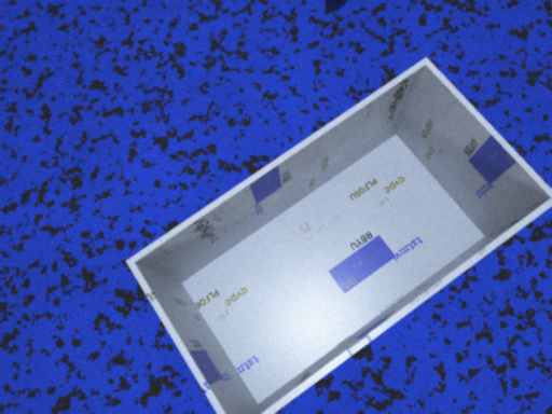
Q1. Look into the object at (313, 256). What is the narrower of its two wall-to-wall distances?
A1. about 9.2 centimeters

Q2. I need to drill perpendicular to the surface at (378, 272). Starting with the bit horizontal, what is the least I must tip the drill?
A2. about 90°

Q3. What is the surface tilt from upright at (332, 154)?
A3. about 0°

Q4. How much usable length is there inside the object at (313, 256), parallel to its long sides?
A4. about 18.3 centimeters

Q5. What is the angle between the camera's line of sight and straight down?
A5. about 16°

